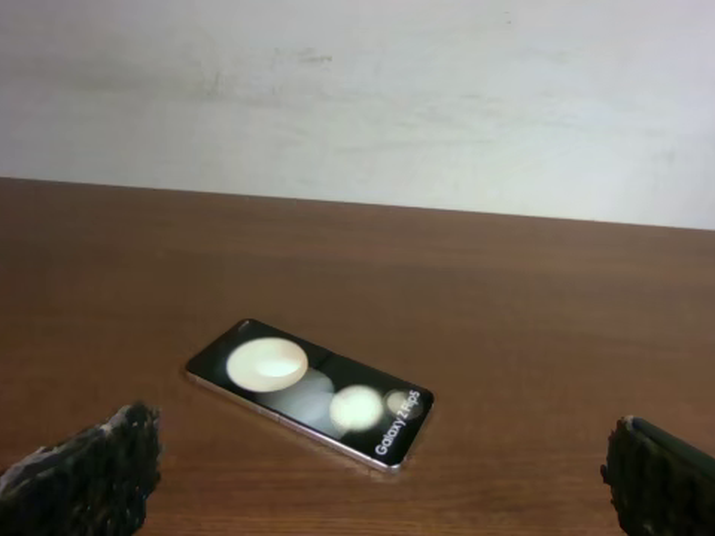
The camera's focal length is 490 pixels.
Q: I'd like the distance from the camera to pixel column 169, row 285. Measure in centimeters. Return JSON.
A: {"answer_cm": 44.6}
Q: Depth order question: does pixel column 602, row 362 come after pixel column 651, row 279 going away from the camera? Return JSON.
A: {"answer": false}
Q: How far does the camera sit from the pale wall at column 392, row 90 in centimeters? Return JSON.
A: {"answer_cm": 55.6}
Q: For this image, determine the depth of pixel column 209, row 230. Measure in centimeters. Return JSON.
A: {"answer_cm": 54.2}
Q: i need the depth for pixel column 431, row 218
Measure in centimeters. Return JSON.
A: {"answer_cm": 60.6}
